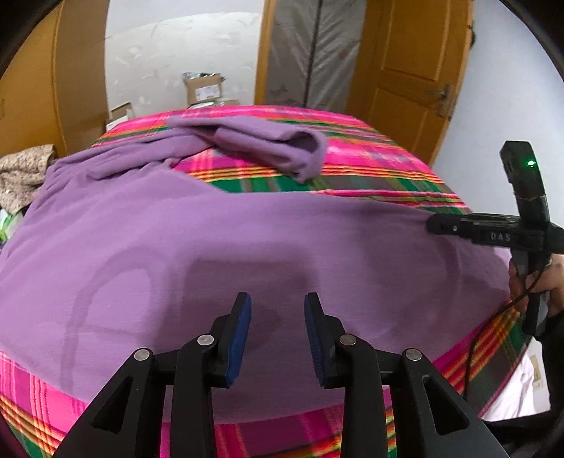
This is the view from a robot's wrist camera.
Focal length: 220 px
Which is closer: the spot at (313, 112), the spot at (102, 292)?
spot at (102, 292)
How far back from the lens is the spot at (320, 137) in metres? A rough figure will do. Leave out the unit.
0.20
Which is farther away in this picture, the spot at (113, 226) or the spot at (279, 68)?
spot at (279, 68)
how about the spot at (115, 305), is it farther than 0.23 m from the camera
No
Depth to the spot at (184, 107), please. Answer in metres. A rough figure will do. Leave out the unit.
1.04
